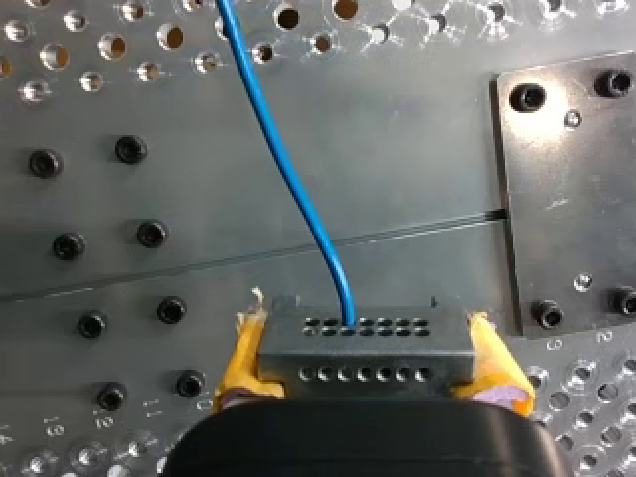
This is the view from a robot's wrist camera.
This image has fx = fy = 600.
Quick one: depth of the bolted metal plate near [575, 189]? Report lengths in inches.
8.4 in
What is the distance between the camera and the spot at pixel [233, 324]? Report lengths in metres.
0.231 m
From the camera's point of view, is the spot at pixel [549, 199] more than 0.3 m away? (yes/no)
no
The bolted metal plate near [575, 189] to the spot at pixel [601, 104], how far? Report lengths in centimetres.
3.1 cm
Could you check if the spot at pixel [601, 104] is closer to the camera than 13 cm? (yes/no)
no
